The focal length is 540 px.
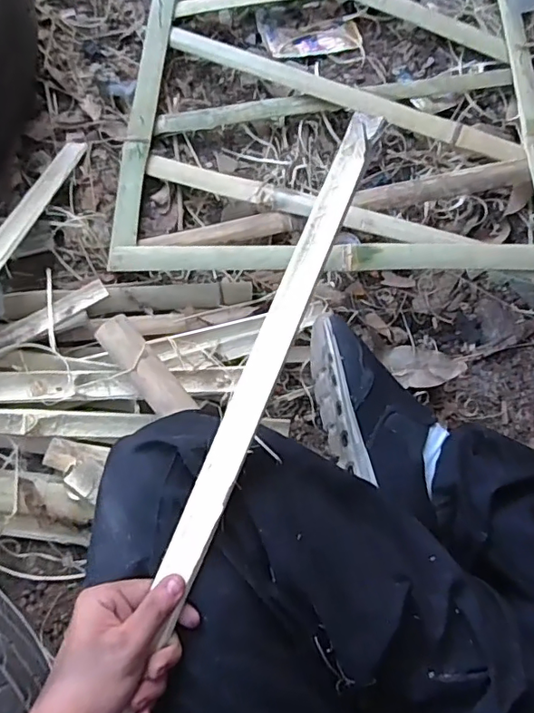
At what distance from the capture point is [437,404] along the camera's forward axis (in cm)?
61.8

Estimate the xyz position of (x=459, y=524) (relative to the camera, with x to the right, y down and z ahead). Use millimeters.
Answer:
(176, 154, 495)

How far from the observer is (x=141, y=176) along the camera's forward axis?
638mm

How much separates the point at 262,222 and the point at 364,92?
0.21 m

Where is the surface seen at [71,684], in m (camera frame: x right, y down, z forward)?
(-0.124, 0.206, 0.346)

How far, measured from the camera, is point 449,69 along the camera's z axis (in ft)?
2.30

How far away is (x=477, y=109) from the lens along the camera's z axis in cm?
68.5

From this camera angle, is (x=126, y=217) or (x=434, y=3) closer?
(x=126, y=217)

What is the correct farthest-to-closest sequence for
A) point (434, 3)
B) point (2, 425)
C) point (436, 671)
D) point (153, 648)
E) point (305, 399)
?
point (434, 3) > point (305, 399) > point (2, 425) > point (436, 671) > point (153, 648)

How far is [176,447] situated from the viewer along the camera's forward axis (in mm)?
399

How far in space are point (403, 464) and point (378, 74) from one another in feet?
1.68

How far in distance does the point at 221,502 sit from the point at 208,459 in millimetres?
32

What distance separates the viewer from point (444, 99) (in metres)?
0.68

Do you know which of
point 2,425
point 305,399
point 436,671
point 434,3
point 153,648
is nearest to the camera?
point 153,648

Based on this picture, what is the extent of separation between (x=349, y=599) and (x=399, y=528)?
8.6 cm

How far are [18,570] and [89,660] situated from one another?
25.2 cm

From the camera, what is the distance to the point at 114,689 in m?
0.35

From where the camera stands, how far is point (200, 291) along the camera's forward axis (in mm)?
625

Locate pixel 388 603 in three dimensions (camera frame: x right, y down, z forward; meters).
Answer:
(0.094, 0.190, 0.419)

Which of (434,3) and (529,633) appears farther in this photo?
(434,3)

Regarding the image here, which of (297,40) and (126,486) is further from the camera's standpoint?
(297,40)

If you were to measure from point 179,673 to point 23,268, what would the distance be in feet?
1.52

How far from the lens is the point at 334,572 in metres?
0.40
